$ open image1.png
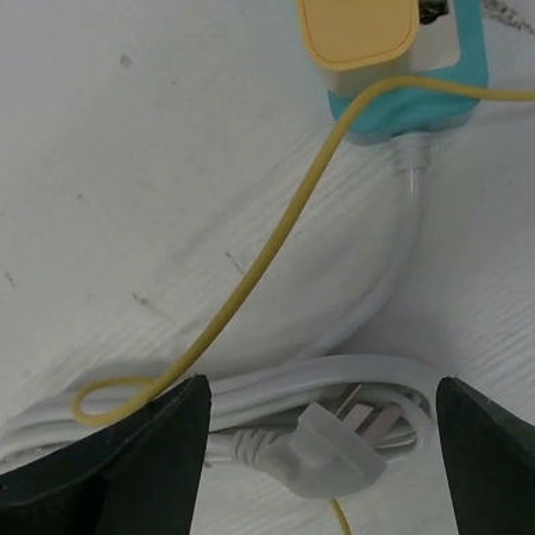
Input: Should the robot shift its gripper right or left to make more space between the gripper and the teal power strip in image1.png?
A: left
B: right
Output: A
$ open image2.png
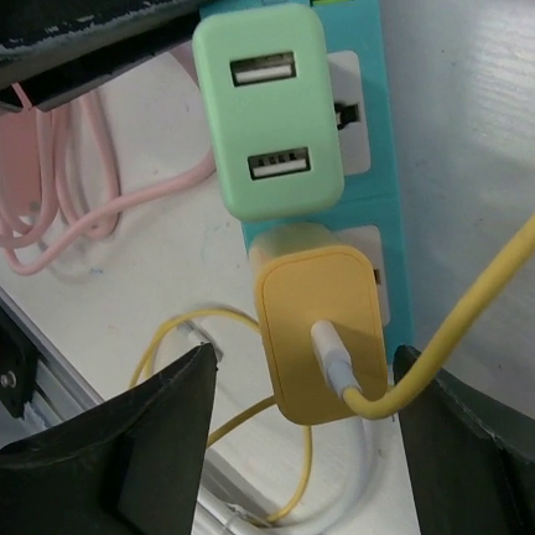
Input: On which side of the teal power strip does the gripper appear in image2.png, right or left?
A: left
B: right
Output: A
